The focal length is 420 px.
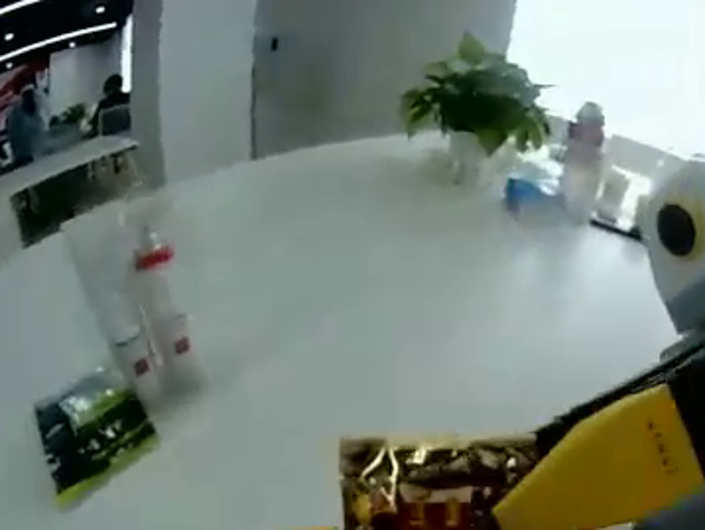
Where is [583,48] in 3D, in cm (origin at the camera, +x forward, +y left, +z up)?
(182.2, -115.4, 127.0)

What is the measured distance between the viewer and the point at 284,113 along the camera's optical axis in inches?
128.84

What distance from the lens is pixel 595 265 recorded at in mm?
618

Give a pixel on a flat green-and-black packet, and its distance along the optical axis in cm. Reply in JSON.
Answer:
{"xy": [93, 430], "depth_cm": 32.3}

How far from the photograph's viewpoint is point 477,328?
45.4 centimetres

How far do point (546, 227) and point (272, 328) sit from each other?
567 millimetres

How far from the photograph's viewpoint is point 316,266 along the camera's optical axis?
0.592 m

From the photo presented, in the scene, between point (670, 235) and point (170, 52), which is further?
point (170, 52)

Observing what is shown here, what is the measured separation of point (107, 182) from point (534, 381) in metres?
3.246

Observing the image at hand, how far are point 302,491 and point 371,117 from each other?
2.818 m

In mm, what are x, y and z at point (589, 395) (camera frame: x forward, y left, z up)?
(349, -233, -124)

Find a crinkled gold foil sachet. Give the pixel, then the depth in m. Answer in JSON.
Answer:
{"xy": [440, 527], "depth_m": 0.086}

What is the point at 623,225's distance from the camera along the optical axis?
0.793m

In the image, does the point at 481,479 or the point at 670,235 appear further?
the point at 670,235

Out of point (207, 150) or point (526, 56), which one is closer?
point (526, 56)

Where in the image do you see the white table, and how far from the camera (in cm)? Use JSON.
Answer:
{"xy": [365, 306], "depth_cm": 49.8}

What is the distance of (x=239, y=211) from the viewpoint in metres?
0.813

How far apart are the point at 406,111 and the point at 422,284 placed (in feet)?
2.235

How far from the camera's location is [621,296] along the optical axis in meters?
0.524

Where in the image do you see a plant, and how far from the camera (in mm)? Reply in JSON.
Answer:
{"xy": [477, 109], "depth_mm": 930}

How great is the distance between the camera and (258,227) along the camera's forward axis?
733mm
